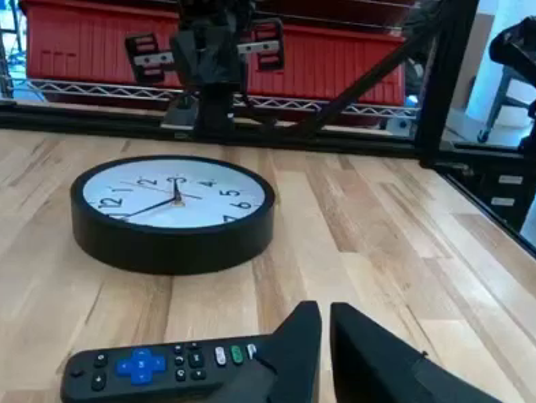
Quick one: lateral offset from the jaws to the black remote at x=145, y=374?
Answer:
Left 3.9 inches.
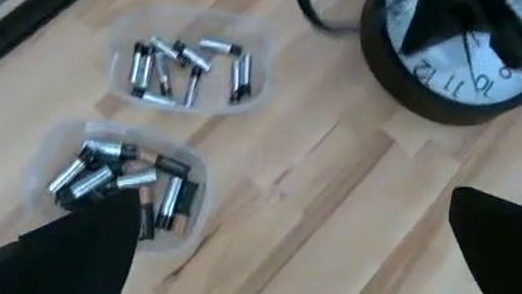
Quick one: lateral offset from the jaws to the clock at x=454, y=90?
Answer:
Right 7.3 inches.
